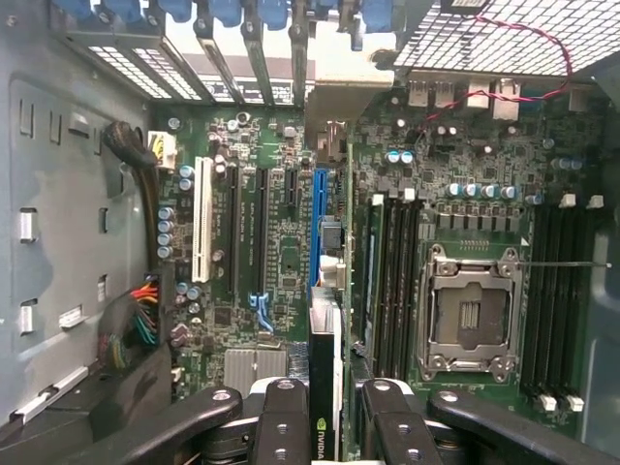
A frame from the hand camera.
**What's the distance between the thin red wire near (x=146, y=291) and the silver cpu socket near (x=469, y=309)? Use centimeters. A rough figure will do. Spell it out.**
Twenty-three centimetres

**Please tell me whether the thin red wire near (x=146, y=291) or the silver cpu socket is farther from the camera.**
The silver cpu socket

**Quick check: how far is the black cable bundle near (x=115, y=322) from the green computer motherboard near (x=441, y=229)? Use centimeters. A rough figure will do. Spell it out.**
Twenty-two centimetres

